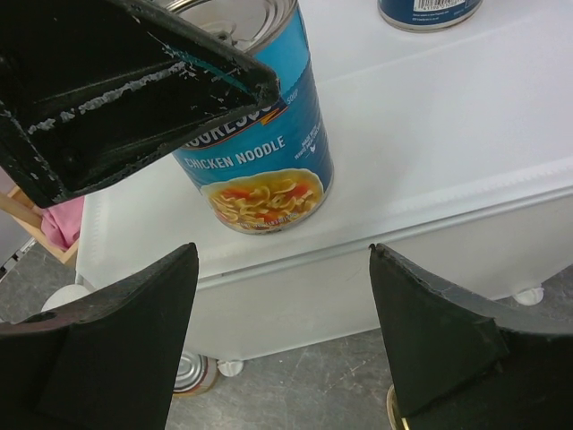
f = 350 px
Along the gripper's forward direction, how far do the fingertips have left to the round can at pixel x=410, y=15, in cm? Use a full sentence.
Looking down the gripper's axis, the fingertips are behind the round can at pixel x=410, y=15 by 21.3cm.

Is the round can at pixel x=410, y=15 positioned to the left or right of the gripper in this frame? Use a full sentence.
To reach the round can at pixel x=410, y=15, the hand has to go right.

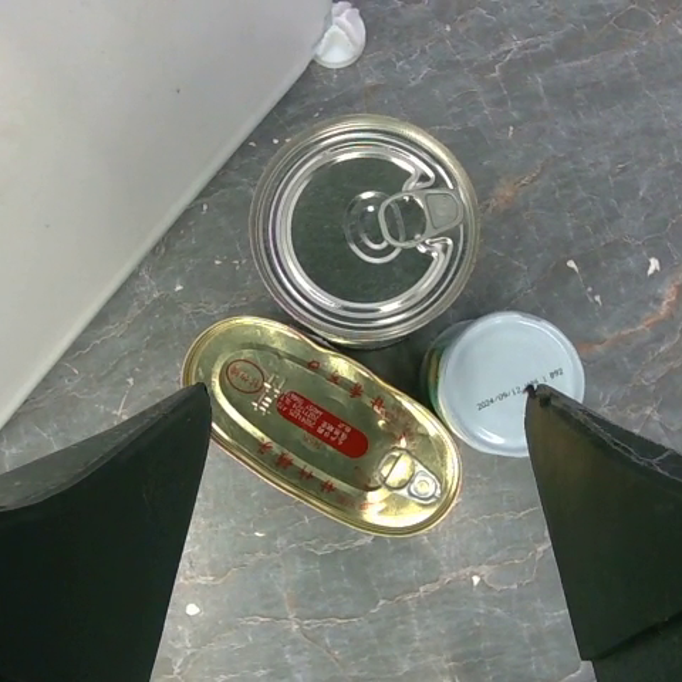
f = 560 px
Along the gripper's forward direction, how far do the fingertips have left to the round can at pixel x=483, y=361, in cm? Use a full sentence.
Looking down the gripper's axis, the fingertips are behind the round can at pixel x=483, y=361 by 6.6cm.

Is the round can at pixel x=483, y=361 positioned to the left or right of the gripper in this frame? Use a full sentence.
To reach the round can at pixel x=483, y=361, the hand has to go right.

